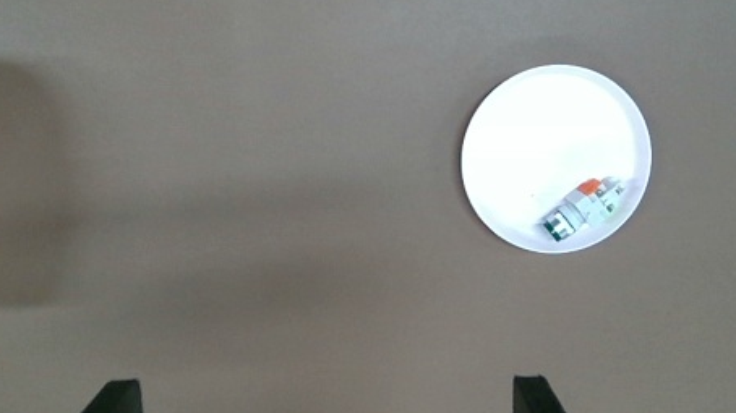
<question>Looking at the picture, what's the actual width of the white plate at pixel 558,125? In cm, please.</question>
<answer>Roughly 18.3 cm</answer>
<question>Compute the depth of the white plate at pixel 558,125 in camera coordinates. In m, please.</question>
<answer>Roughly 0.614 m</answer>
